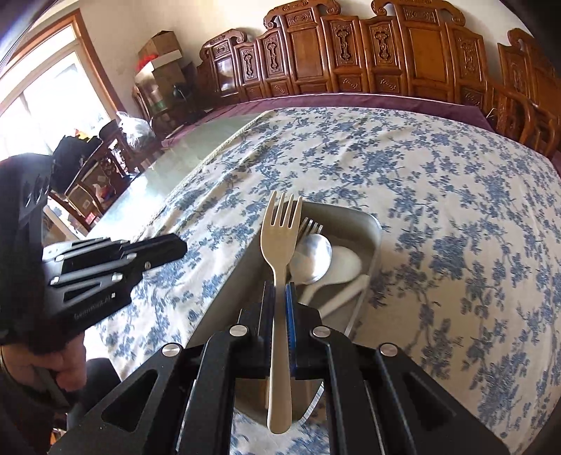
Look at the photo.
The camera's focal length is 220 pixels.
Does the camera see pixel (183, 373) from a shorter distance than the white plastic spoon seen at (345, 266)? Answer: yes
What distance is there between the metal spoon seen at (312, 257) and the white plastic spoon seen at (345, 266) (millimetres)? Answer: 36 millimetres
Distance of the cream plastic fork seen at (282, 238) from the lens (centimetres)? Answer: 14.6 centimetres
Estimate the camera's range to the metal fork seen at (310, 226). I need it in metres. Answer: 0.232 metres
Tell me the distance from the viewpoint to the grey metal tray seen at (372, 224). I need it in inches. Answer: 7.8 inches
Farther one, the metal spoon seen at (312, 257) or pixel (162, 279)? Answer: pixel (162, 279)
